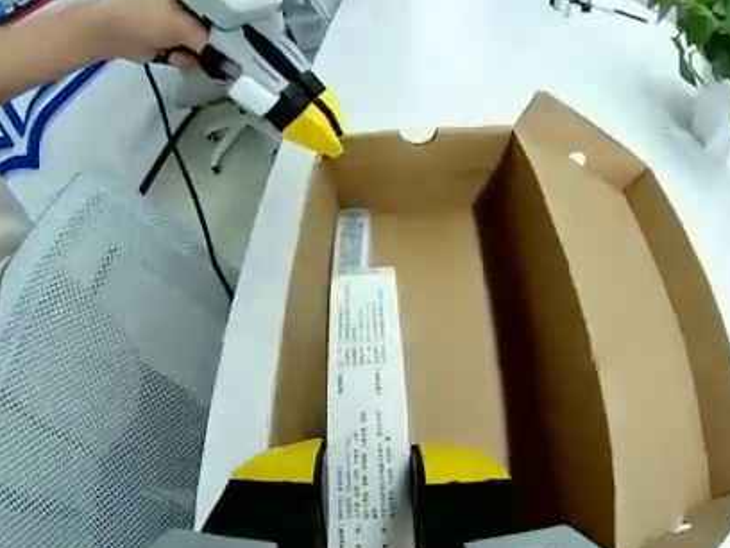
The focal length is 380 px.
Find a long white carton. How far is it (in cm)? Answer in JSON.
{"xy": [369, 411], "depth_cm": 11.4}
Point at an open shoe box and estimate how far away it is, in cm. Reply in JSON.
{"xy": [584, 339], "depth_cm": 16.8}
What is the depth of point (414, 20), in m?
0.684
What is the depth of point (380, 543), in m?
0.091
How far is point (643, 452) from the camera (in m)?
0.140
